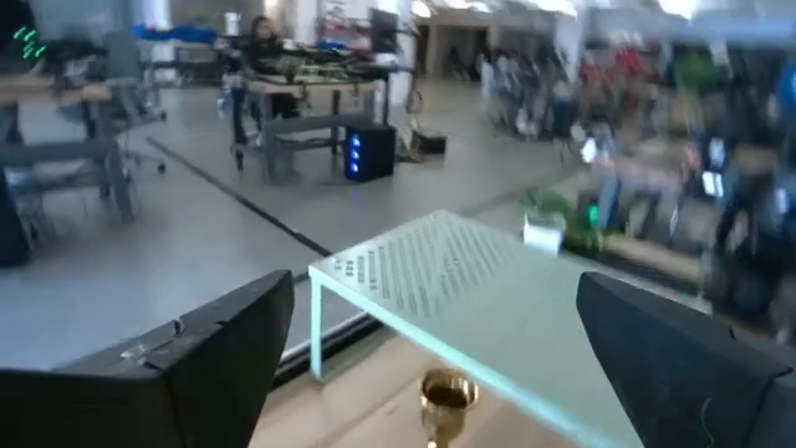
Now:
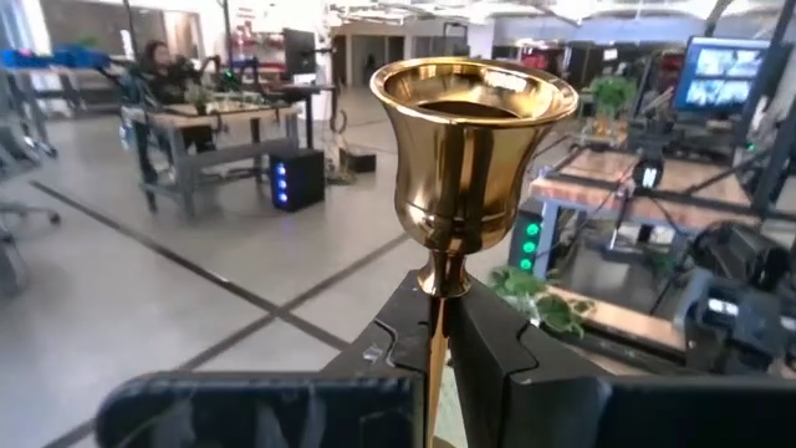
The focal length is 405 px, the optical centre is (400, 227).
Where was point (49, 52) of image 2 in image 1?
[168, 28]
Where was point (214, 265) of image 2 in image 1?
[287, 218]
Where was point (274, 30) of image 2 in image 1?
[361, 17]
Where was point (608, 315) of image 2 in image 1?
[639, 250]
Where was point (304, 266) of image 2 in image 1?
[366, 229]
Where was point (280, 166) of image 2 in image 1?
[355, 137]
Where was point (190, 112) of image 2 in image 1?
[280, 81]
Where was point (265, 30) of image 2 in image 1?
[353, 16]
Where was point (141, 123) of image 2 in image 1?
[238, 89]
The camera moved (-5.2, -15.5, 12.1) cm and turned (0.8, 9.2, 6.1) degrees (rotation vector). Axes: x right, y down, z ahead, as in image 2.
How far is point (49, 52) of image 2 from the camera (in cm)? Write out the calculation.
In image 1: (168, 28)
Lens distortion: small
Corrected for the turn = (168, 28) rotated by (-0.8, -9.2, -6.1) degrees = (51, 44)
Shift in y = 44 - 52 = -8 px, too small to triangulate
Depth: about 334.8 cm
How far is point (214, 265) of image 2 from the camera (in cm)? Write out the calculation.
In image 1: (287, 218)
Lens distortion: small
Corrected for the turn = (287, 218) rotated by (-0.8, -9.2, -6.1) degrees = (213, 240)
Shift in y = 240 - 265 = -25 px
Pixels from centre = 240 - 227 = 13 px
Depth = (focal length * move down - pixels from centre * move ahead) / shift = (405 * (-15.5) - 13 * 12.1) / (-25) = (-6277.5 - 157.3) / (-25) = -6434.8 / (-25) = 257.4 cm
